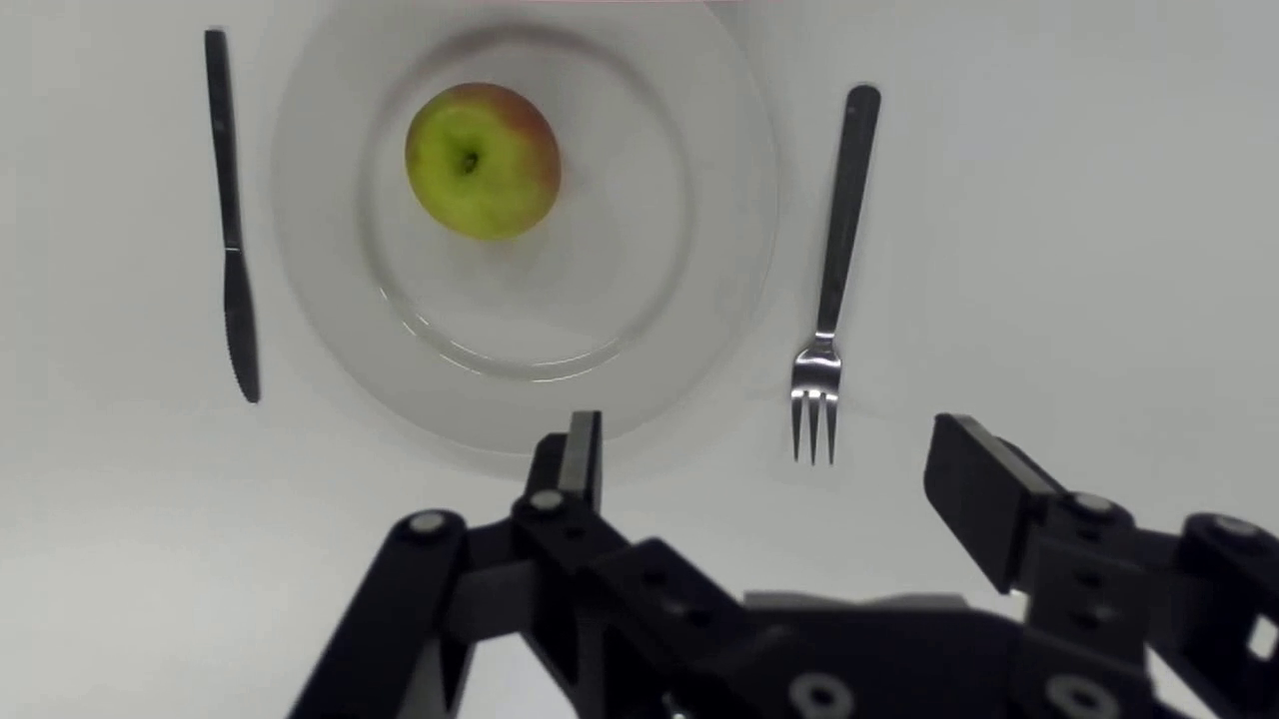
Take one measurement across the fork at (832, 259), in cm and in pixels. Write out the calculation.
Physical span ≈ 18.8 cm
Edge pixels: (808, 451), (854, 87)
Span in the image = √((854 - 808)² + (451 - 87)²) = 367 px
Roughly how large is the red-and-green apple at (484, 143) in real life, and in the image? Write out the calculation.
Physical span ≈ 6.7 cm
Edge pixels: (484, 83), (484, 240)
Span in the image = 240 - 83 = 157 px
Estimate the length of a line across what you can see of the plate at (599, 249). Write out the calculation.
Physical span ≈ 25.5 cm
Edge pixels: (276, 227), (775, 227)
Span in the image = 775 - 276 = 499 px
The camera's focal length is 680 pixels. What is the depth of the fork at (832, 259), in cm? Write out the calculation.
Depth = focal length · physical span / span in the image = 680 · 18.8 / 367 = 34.8 cm
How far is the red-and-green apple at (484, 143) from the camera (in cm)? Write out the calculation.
Depth = focal length · physical span / span in the image = 680 · 6.7 / 157 = 29.0 cm
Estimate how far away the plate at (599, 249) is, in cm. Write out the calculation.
Depth = focal length · physical span / span in the image = 680 · 25.5 / 499 = 34.7 cm
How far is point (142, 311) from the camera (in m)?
0.400
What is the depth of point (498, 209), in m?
0.299
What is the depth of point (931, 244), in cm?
34.6
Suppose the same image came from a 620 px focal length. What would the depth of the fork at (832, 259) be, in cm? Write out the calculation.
Depth = focal length · physical span / span in the image = 620 · 18.8 / 367 = 31.8 cm
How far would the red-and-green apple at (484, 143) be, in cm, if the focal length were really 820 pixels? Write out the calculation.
Depth = focal length · physical span / span in the image = 820 · 6.7 / 157 = 35.0 cm
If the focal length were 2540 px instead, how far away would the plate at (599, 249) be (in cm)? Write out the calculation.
Depth = focal length · physical span / span in the image = 2540 · 25.5 / 499 = 129.8 cm
